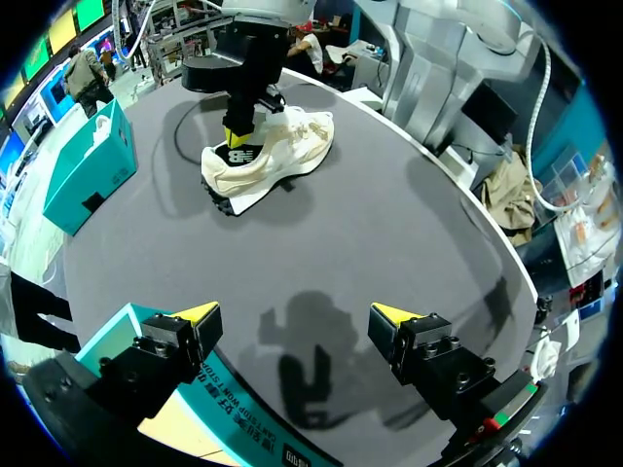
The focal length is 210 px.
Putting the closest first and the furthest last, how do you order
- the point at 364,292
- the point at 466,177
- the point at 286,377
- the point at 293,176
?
the point at 286,377, the point at 364,292, the point at 293,176, the point at 466,177

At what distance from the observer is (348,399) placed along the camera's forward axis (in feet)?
0.741

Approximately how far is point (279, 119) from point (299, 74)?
1.779ft

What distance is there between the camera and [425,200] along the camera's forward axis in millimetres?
380

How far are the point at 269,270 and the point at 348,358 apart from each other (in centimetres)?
17.9

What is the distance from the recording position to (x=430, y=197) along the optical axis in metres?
0.386

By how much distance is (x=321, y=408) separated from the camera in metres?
0.219

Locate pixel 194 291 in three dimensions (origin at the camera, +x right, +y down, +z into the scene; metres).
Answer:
(-0.175, 0.092, 0.283)

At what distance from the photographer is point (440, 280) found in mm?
308

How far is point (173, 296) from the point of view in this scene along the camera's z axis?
0.276m

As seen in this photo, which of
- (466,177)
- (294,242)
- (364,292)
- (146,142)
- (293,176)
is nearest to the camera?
(364,292)

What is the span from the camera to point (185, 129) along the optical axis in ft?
1.467

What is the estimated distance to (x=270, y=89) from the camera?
0.200m

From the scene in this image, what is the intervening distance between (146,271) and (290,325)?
273 mm

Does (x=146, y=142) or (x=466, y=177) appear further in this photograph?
(x=466, y=177)

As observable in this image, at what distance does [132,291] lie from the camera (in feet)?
0.880

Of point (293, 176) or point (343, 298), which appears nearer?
point (343, 298)

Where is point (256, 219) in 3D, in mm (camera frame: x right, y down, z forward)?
(-81, -23, 340)

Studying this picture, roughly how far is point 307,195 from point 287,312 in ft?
0.668

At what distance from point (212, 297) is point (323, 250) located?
0.620 feet

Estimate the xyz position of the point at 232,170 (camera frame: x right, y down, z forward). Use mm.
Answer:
(-104, -89, 273)

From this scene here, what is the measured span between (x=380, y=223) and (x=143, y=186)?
518 millimetres
